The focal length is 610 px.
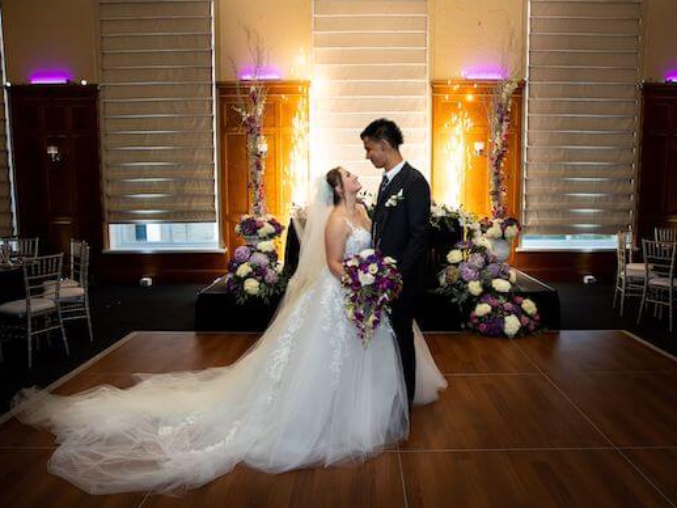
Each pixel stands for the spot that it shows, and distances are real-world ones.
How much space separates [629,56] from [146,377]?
26.7 feet

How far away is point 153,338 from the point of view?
596 centimetres

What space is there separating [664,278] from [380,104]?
14.9 ft

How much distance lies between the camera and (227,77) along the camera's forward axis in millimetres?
9161

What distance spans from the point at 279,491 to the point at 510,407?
1.75m

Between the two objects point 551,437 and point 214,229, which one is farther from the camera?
point 214,229

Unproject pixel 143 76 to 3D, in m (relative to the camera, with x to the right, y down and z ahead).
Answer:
(-2.88, -2.62, 9.17)

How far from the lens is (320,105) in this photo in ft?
29.8

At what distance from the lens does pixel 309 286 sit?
12.3ft

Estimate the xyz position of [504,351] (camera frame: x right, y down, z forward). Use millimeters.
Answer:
(1449, 850, 5308)

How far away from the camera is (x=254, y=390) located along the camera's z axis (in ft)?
11.6

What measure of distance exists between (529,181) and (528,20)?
2.35m

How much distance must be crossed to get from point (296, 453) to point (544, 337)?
341cm

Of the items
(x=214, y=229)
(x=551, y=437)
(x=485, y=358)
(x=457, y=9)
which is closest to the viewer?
(x=551, y=437)

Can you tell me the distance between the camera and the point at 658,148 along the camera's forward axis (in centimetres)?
907

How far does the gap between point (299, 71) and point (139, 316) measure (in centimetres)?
431

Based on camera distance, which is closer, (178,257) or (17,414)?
(17,414)

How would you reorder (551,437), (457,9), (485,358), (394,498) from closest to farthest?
(394,498)
(551,437)
(485,358)
(457,9)

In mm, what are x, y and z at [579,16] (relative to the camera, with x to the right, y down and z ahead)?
(3542, -3494, 8924)

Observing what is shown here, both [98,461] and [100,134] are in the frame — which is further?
[100,134]

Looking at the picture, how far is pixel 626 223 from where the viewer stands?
917 cm

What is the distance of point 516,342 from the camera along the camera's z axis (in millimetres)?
5603

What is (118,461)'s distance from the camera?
3.17 meters
